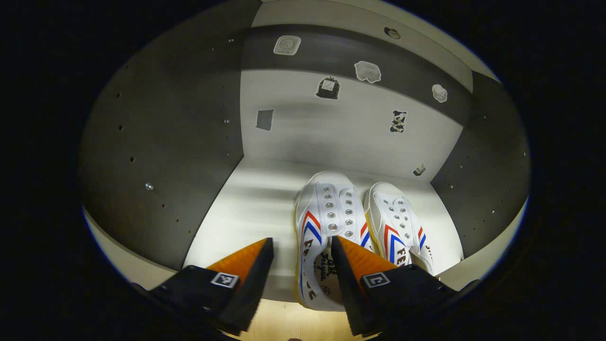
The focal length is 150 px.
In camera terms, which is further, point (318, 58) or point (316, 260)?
point (318, 58)

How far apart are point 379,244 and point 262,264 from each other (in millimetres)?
135

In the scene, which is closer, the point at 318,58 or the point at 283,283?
the point at 283,283

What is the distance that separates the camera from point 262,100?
0.227 m

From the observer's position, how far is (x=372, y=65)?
165mm

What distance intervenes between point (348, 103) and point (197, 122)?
22.6 cm

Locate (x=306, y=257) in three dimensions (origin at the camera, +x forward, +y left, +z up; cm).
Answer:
(11.1, -0.3, -8.3)

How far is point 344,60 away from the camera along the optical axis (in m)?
0.166

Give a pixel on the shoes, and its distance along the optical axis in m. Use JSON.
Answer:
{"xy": [331, 222], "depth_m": 0.146}

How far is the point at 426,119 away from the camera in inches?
8.36

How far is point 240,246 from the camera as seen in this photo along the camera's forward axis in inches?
6.21

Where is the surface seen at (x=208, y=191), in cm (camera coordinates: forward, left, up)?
(19.0, 14.0, -3.3)

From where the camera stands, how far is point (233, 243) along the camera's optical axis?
0.158 m

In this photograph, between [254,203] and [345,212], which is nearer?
[345,212]

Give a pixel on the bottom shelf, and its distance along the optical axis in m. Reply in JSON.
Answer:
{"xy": [255, 203], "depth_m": 0.217}

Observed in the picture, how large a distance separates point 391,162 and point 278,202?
0.848 feet

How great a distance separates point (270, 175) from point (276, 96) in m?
0.161

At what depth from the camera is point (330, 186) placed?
0.202 m

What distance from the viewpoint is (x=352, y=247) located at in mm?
106
